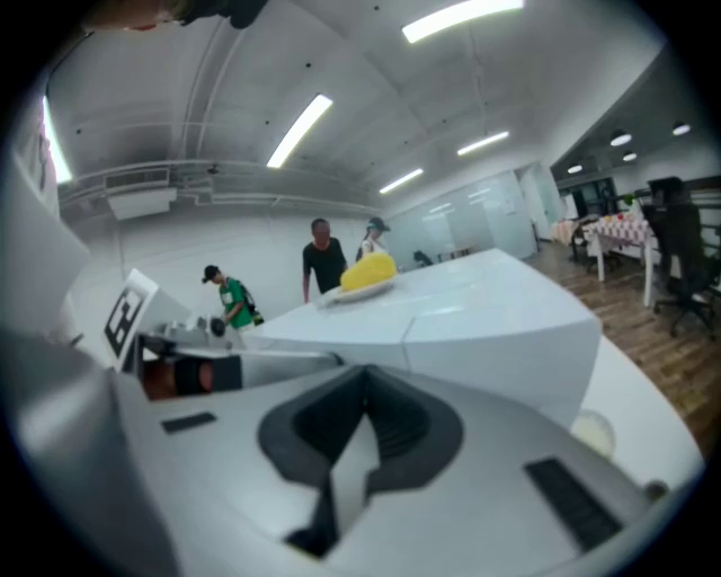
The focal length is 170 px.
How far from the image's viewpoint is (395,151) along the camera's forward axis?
3.803m

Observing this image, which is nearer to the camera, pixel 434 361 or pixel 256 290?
pixel 434 361

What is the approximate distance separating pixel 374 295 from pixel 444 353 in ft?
0.520

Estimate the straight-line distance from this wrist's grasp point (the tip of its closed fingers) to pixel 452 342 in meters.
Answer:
0.063

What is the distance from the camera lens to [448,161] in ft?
13.027

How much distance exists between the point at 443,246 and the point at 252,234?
483.3 centimetres

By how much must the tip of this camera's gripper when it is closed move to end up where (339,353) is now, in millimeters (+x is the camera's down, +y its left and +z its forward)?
(-4, 12, 8)

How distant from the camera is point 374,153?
3.729 metres

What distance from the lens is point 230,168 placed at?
2.108 meters

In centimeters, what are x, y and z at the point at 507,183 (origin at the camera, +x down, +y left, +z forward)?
(-263.1, -370.1, 326.6)

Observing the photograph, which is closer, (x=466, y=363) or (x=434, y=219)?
(x=466, y=363)

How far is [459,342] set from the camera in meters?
0.073

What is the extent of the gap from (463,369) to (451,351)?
12mm

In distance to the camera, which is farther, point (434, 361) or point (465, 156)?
point (465, 156)

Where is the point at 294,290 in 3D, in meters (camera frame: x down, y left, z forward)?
(0.131, 1.431, 3.247)

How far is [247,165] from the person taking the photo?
1814mm

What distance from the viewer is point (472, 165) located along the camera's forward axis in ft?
11.970

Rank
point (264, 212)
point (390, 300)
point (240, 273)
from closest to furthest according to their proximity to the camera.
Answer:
point (390, 300)
point (240, 273)
point (264, 212)

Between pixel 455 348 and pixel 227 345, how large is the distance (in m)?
0.191

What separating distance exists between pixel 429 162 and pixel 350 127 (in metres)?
2.779

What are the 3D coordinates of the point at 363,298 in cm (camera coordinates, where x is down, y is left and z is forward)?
(2.0, 0.4, 23.5)

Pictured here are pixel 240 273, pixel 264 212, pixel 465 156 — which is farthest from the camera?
pixel 465 156

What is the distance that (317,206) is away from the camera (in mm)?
3668

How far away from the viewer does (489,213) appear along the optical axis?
3767 mm

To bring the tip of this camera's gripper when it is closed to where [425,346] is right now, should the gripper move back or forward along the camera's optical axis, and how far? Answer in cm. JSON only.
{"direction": "back", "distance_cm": 2.3}

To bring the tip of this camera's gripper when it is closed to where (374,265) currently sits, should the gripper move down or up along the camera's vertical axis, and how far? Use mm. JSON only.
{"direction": "up", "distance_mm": 77}

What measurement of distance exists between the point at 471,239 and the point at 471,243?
12.6 cm
